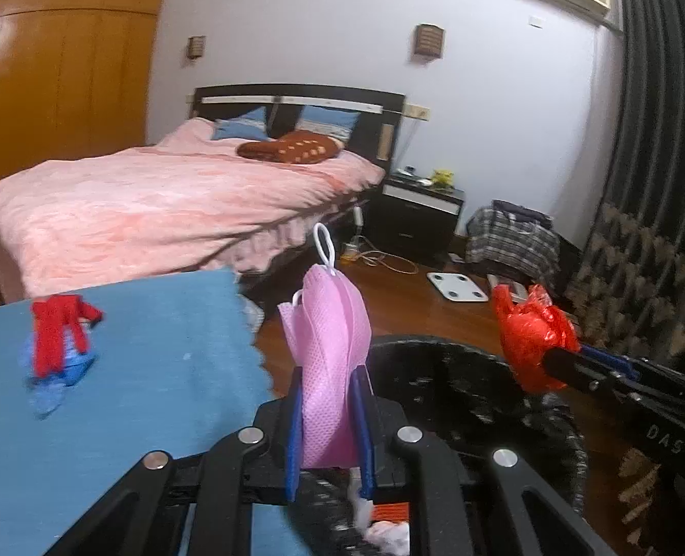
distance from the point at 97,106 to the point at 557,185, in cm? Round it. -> 402 cm
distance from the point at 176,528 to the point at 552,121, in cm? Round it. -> 238 cm
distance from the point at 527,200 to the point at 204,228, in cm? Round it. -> 198 cm
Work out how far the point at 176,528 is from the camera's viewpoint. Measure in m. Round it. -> 0.05 m
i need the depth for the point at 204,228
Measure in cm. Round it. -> 77 cm
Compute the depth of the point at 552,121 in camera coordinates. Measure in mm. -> 1566 mm
